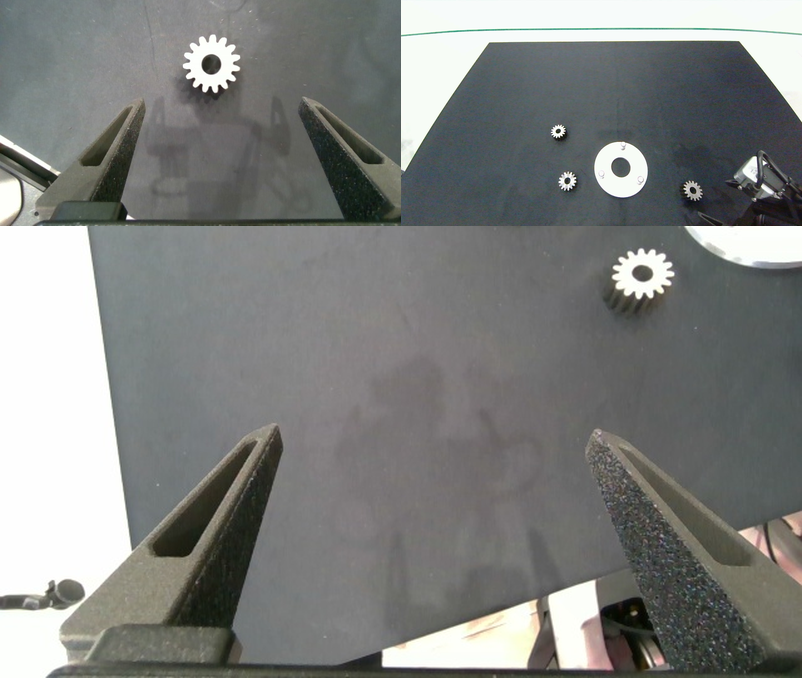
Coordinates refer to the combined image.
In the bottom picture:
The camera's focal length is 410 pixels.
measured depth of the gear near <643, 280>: 306 millimeters
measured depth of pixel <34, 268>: 442 millimeters
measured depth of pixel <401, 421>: 332 millimeters
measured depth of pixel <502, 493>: 306 millimeters
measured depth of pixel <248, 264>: 393 millimeters
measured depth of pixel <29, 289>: 437 millimeters
